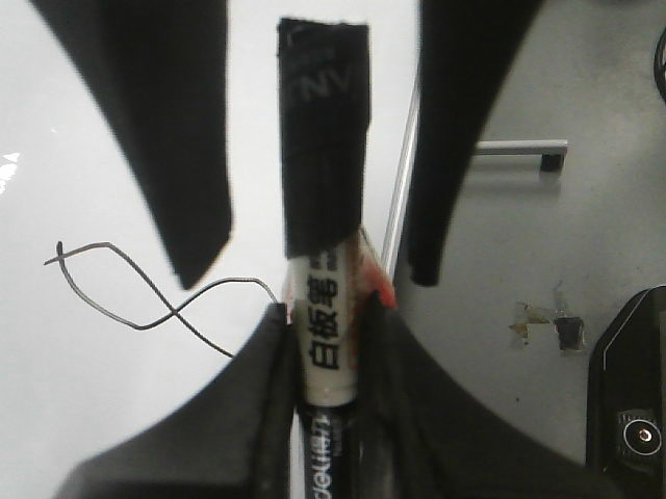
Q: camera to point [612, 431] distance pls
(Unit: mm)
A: 812
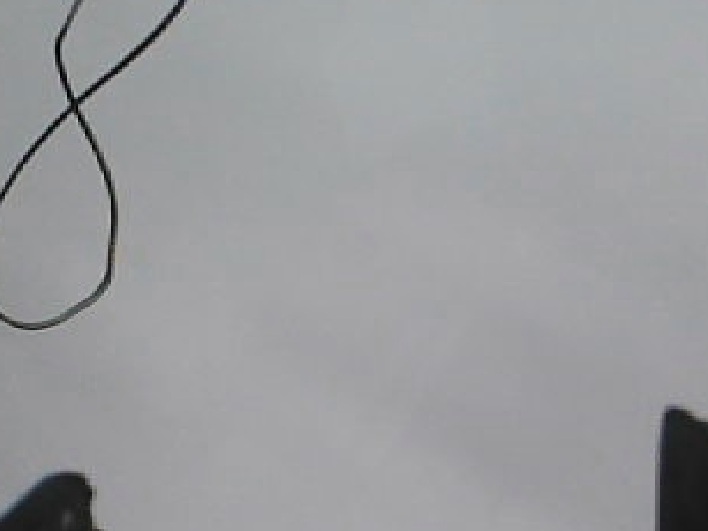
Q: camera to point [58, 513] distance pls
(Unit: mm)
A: 102
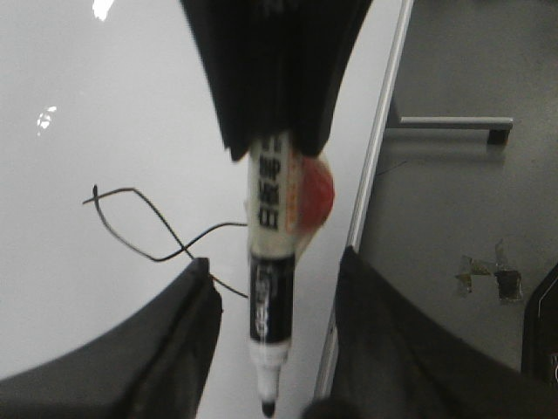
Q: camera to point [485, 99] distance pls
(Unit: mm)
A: 1217
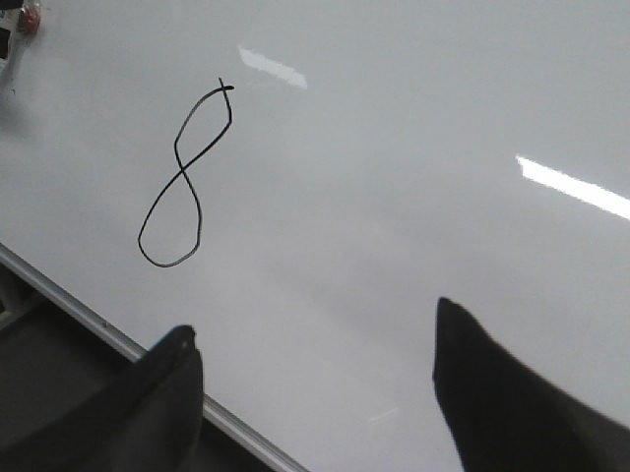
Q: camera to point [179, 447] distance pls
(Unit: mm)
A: 98
